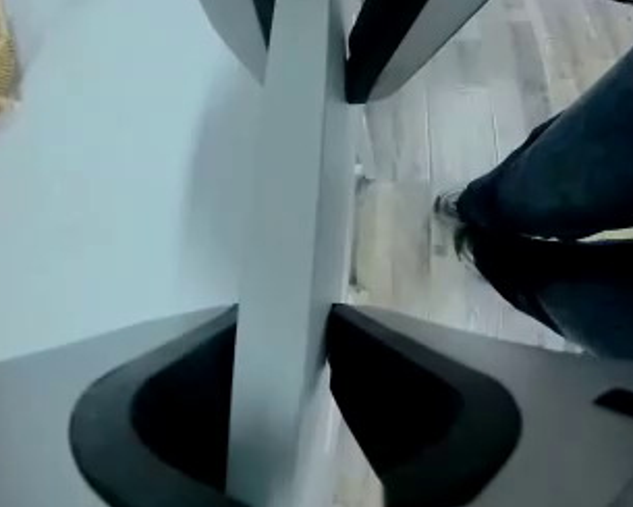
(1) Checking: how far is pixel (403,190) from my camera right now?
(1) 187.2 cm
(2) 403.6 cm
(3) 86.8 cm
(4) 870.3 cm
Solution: 3
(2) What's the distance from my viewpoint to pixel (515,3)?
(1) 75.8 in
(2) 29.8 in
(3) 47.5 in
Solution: 2
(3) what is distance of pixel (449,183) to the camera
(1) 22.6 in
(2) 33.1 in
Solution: 2
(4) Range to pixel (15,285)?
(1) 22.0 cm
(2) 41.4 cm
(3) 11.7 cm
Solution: 1
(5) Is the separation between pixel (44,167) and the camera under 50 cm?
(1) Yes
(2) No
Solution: 1
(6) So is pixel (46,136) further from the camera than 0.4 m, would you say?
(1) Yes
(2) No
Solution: 2
